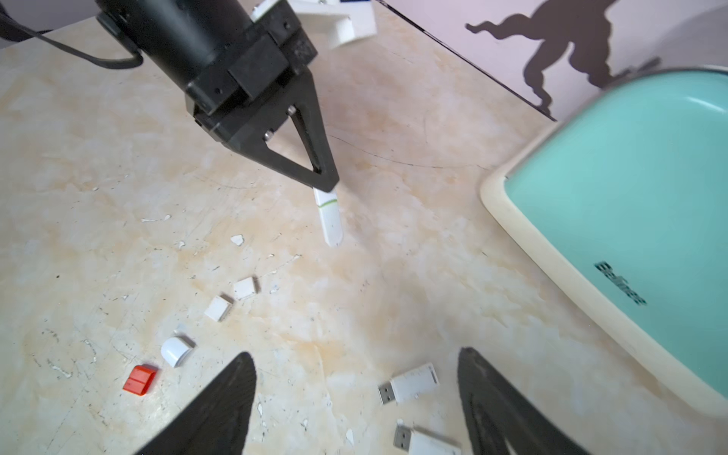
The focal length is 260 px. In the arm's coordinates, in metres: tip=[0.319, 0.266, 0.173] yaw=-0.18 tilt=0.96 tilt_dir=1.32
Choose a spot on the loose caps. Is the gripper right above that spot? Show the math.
Loose caps: at (243, 287)
Spot straight below the gripper: (340, 367)
Offset right in the image ≈ -0.096 m
Offset up in the image ≈ 0.063 m
Image right, in the arm's axes = (cos(yaw), sin(yaw)) = (cos(-0.18), sin(-0.18)) = (0.984, -0.179)
Image up, in the arm's axes = (-sin(yaw), cos(yaw)) = (0.179, 0.984)
Move = offset right · image right + offset up · image up = -0.096 · (0.984, -0.179) + 0.063 · (0.179, 0.984) = (-0.083, 0.079) m
Goal = tip + move = (0.319, 0.266) + (-0.083, 0.079) = (0.236, 0.345) m
Distance to move = √((-0.083)² + 0.079²) = 0.115 m
Lined up (within 0.02 m)? 0.115 ≥ 0.02, so no
